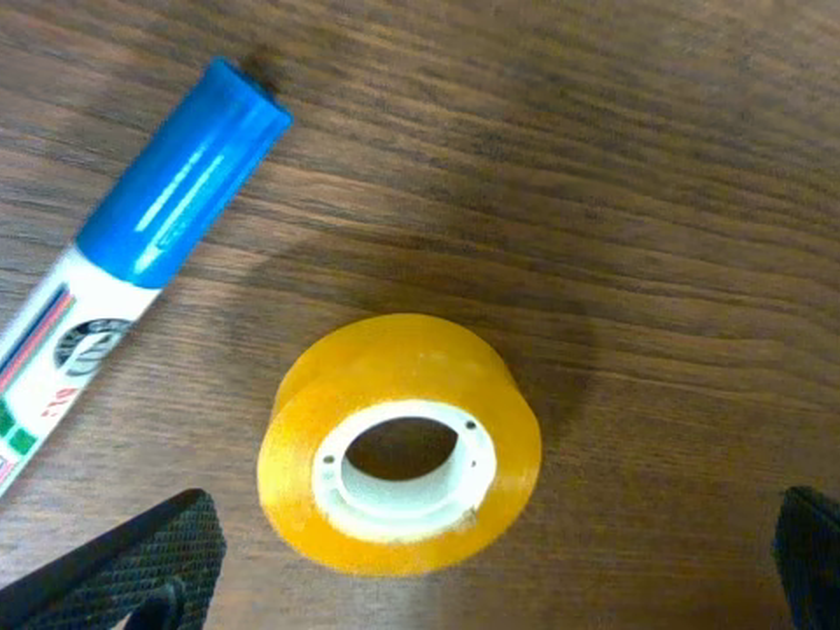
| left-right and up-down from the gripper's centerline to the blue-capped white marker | 63 millimeters left; 33 millimeters up |
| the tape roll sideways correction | 23 millimeters left |
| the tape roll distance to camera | 133 millimeters |
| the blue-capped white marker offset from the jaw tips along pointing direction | 15 millimeters |
